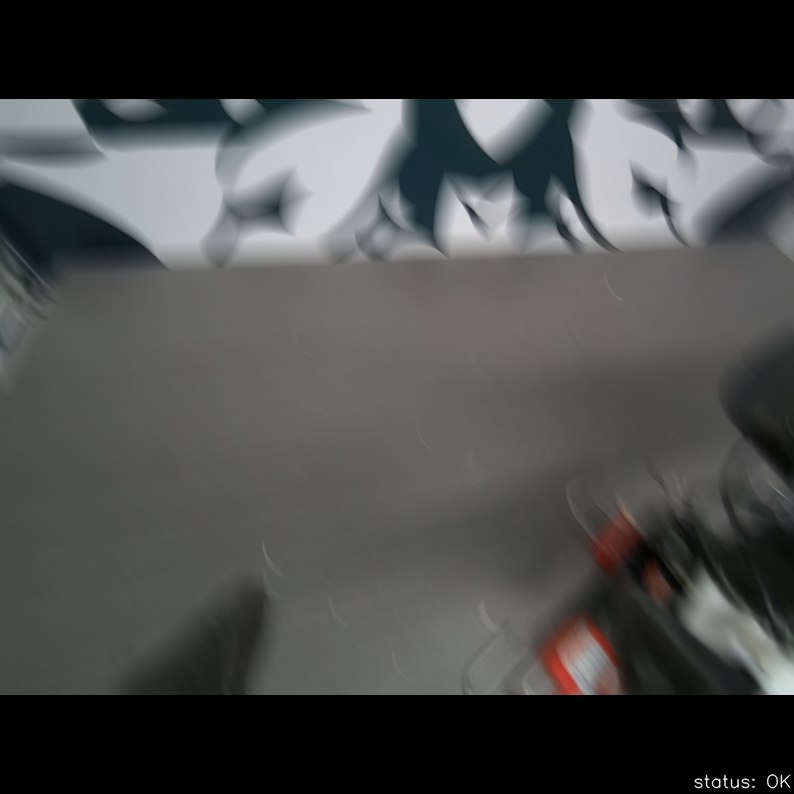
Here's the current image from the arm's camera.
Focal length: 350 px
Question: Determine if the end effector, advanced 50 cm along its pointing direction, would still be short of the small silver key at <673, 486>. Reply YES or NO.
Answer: NO

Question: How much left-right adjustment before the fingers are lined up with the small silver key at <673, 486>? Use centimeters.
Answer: right: 24.4 cm

